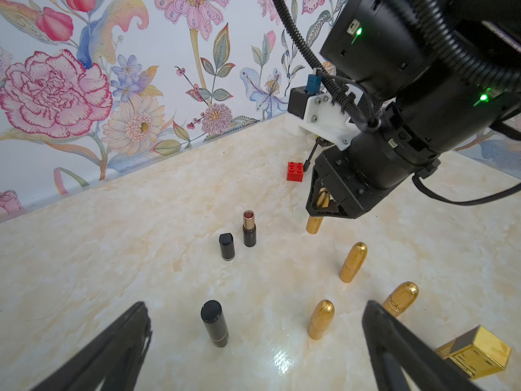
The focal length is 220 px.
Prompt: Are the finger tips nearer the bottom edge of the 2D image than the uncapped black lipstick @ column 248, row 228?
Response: Yes.

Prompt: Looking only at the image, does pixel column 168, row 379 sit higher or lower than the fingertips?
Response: Pixel column 168, row 379 is lower in the image.

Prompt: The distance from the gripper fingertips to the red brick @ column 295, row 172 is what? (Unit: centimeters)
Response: The red brick @ column 295, row 172 is 37.3 cm away.

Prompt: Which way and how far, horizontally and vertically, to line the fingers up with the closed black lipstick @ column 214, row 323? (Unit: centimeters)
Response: 3.9 cm to the left and 10.6 cm down should do it.

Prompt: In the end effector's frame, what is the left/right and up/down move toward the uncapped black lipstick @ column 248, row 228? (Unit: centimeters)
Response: The sideways and vertical offset from the gripper's axis to the uncapped black lipstick @ column 248, row 228 is 1.2 cm to the left and 10.5 cm down.

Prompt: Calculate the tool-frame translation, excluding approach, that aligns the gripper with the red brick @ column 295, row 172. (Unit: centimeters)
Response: The in-plane displacement from the gripper axis to the red brick @ column 295, row 172 amounts to 7.9 cm to the right and 8.5 cm down.

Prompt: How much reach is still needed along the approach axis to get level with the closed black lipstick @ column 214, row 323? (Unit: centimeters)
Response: 6.7 cm from the fingertips.

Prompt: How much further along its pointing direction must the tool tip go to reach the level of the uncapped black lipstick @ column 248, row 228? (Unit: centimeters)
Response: I'd say 20.2 cm.

